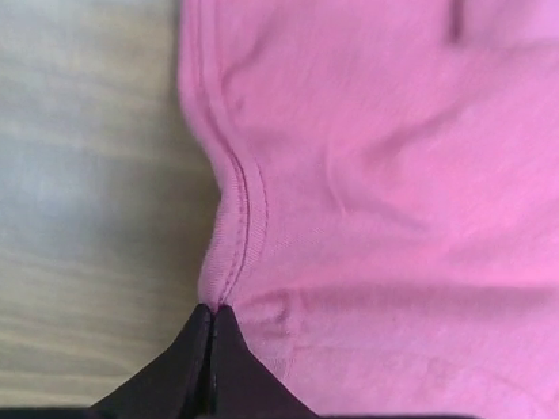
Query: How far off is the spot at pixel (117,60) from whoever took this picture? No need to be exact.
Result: 16 centimeters.
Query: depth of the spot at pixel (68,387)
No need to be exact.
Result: 19 centimeters.
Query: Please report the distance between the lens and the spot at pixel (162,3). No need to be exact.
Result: 16 centimeters.
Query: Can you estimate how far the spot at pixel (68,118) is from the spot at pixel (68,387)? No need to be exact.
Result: 10 centimeters.
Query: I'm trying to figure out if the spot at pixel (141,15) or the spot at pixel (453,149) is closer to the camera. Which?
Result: The spot at pixel (141,15).
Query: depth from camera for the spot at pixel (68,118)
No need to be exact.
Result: 16 centimeters.
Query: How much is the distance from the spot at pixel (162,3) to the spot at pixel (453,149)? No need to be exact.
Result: 11 centimeters.
